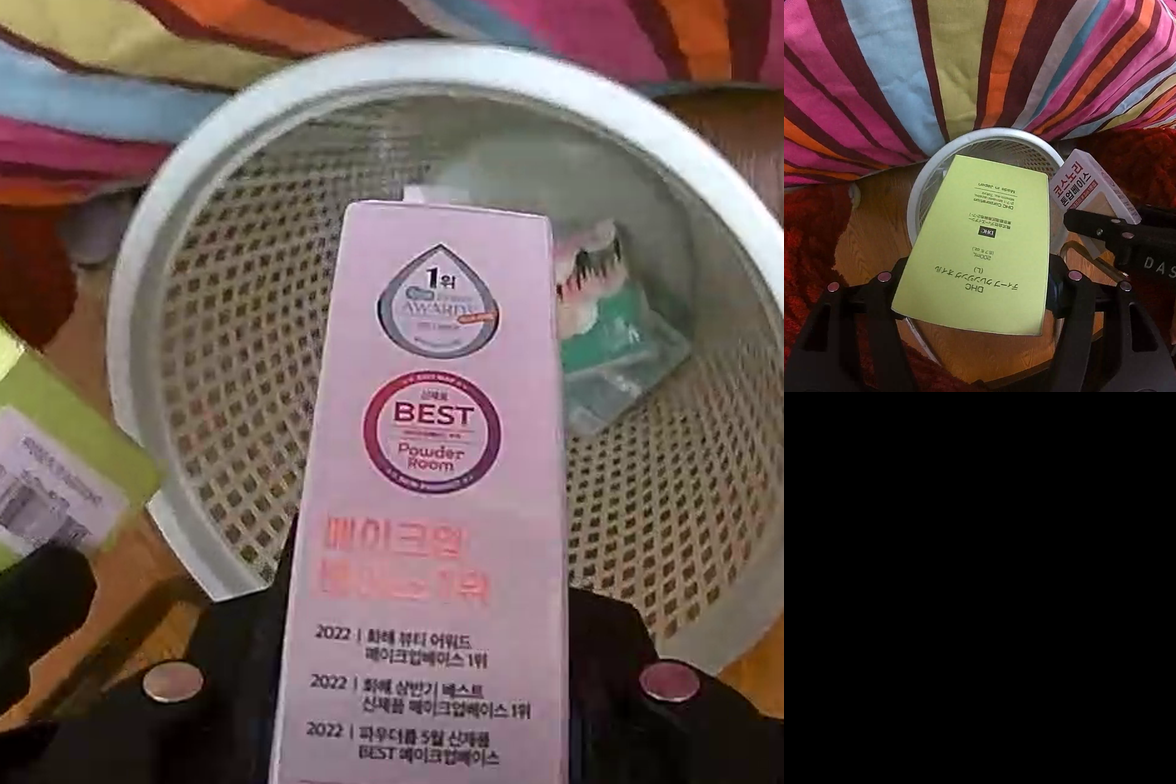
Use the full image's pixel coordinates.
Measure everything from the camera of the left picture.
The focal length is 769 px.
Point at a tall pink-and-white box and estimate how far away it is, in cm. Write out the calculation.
Location: (429, 508)
Edges: (301, 506), (566, 506)
Size in pixels = 566 - 301 = 265 px
Real size: about 3.1 cm
Depth = focal length * real size / size in pixels = 769 * 3.1 / 265 = 9.0 cm
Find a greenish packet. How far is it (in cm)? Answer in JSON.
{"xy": [611, 333], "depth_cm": 39.3}
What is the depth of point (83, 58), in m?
0.18
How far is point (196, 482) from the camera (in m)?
0.30
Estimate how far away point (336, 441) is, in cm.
9.1
